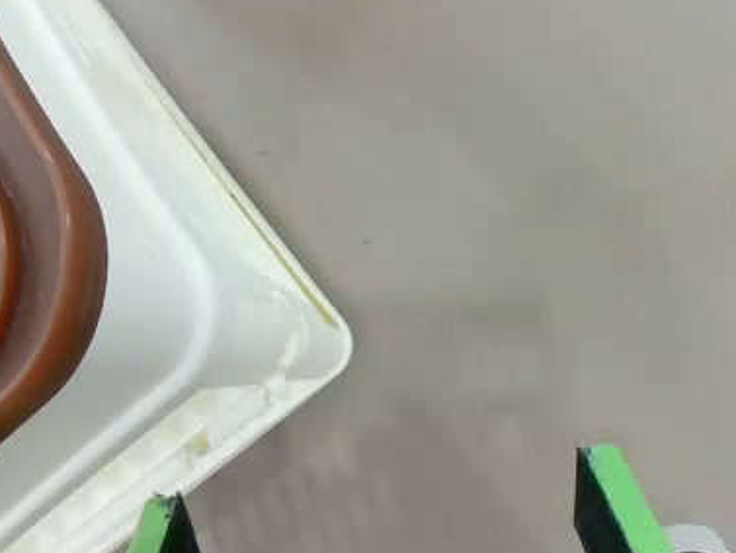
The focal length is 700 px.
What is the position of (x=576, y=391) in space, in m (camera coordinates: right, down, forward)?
(0.079, 0.044, 0.257)

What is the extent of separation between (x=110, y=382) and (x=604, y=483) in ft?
0.282

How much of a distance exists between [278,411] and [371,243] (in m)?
0.074

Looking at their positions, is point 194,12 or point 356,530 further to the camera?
point 194,12

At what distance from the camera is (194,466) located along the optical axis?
253 mm

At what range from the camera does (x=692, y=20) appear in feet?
0.896

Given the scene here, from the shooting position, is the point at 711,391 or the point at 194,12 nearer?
the point at 711,391

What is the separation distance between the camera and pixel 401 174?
0.274 meters

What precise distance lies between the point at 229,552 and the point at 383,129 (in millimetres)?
179

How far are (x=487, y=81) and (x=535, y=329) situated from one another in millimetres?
102

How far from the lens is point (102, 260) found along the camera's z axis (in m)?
0.071

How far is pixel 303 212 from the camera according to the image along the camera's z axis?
276 mm

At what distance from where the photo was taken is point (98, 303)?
7.1 cm

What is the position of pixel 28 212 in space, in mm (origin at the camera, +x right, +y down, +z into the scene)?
(-36, -7, 70)

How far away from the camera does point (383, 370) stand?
266 mm

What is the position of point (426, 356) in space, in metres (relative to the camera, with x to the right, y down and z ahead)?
(0.022, 0.030, 0.265)

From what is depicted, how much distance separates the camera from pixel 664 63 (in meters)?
0.271

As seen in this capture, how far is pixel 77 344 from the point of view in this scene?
7.0cm

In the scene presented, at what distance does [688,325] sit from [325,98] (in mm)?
171

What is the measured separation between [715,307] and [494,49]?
0.450 ft
